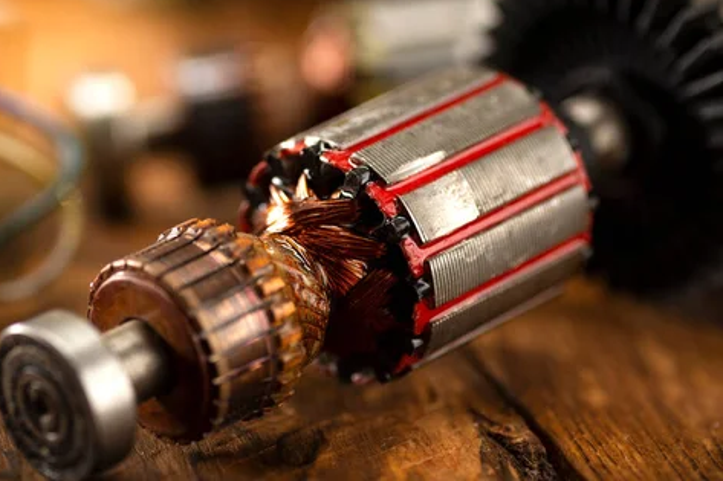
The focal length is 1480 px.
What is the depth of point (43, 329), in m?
0.16
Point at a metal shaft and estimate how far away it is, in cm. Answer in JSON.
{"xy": [141, 358], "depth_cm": 16.2}
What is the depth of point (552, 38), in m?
0.23
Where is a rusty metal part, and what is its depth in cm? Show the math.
Pixel: (211, 324)
Opposite edges: (162, 235), (260, 413)
Apparent span = sqrt((260 - 162)^2 + (413 - 235)^2) = 203 px
Actual span ≈ 2.3 cm
Depth = focal length * actual span / apparent span = 1480 * 2.3 / 203 = 16.8 cm
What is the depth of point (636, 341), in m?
0.21
